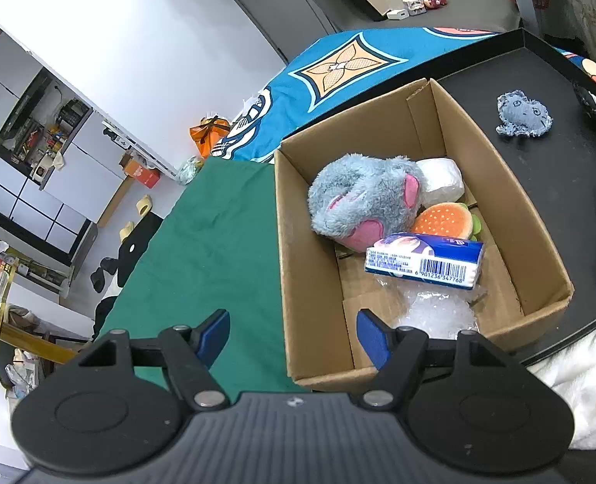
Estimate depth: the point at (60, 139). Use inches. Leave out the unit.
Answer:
70.7
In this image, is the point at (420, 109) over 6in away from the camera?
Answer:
Yes.
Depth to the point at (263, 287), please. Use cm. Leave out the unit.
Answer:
32.0
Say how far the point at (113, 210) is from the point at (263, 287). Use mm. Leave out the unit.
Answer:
2456
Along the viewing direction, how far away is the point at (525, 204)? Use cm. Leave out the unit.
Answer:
11.7
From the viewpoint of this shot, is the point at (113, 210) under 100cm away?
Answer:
No.
